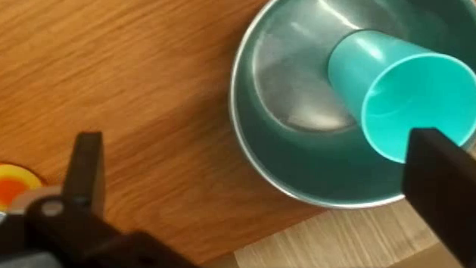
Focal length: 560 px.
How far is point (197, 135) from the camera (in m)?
0.319
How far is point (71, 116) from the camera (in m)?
0.314
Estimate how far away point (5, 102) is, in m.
0.310
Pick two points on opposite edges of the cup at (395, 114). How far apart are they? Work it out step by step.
Real size ≈ 5.1 cm
Edge pixels: (382, 155), (419, 46)
Size in the image = sqrt((419 - 382)^2 + (155 - 46)^2) = 115 px
